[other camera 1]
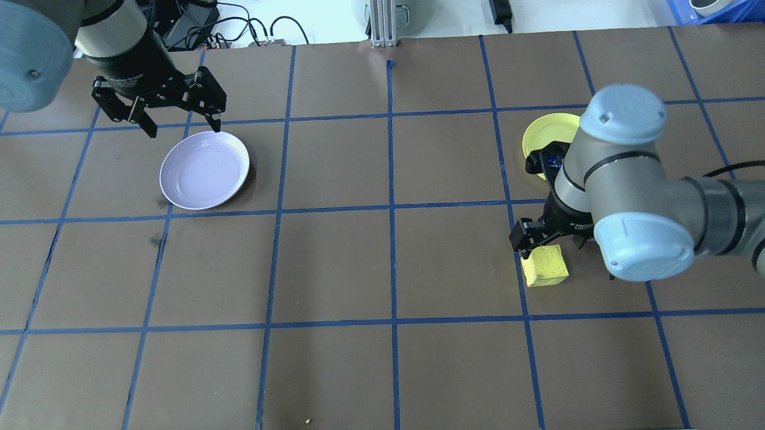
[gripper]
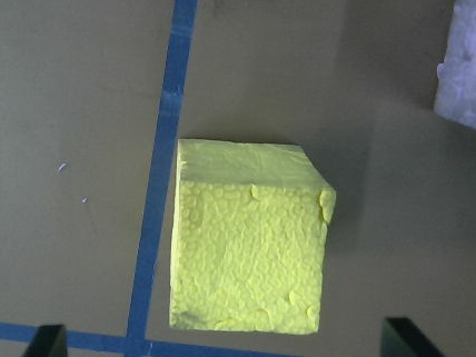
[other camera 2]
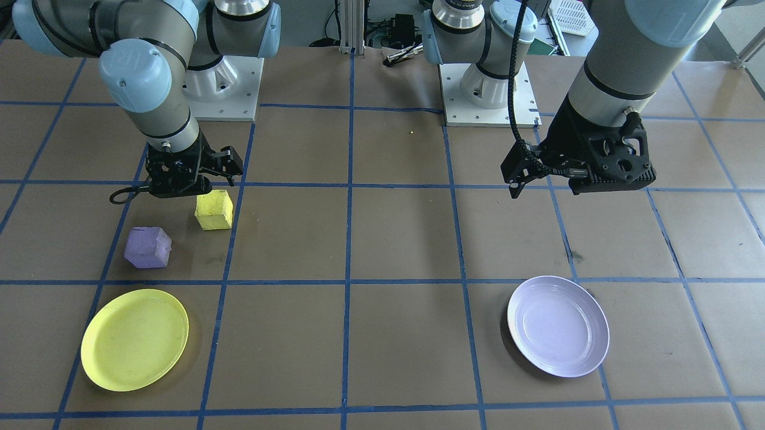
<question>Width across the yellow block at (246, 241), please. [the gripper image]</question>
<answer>It's about 0.056 metres across.</answer>
